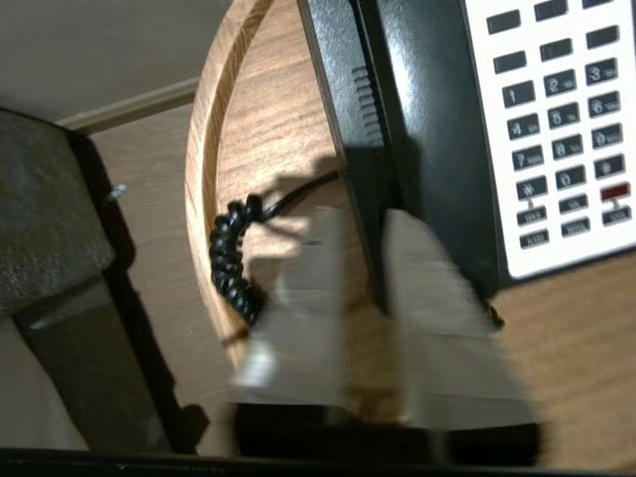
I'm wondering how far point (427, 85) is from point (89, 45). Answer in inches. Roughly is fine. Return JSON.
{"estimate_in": 19}

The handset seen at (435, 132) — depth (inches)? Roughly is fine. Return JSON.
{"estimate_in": 8}

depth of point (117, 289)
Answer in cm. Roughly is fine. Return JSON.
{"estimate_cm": 87}

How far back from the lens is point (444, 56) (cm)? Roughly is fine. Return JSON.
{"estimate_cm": 19}

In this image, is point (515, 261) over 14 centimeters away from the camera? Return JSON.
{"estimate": true}

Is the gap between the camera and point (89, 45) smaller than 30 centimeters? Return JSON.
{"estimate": false}

